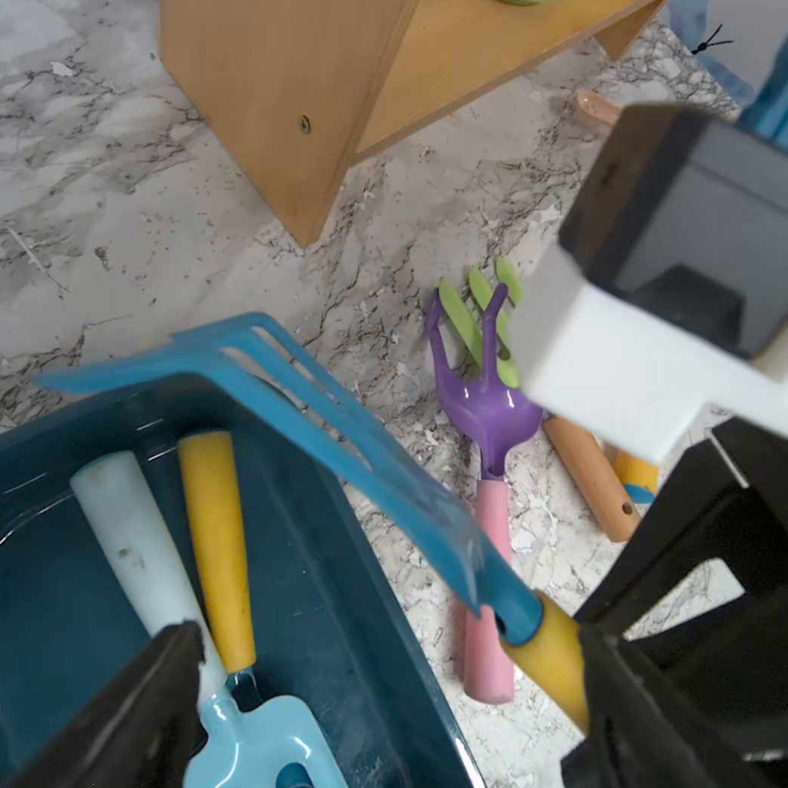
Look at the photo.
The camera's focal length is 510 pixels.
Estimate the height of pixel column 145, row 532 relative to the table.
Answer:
4.3cm.
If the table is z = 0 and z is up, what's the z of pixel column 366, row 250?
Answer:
0.0cm.
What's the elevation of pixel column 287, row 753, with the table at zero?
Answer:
1.9cm.
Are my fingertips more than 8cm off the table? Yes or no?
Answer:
Yes.
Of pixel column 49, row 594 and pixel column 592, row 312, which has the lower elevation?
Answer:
Pixel column 49, row 594.
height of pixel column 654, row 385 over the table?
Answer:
22.1cm.
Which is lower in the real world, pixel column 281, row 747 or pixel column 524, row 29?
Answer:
Pixel column 281, row 747.
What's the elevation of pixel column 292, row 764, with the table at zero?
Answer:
1.8cm.
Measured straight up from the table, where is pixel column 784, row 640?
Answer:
20.2cm.
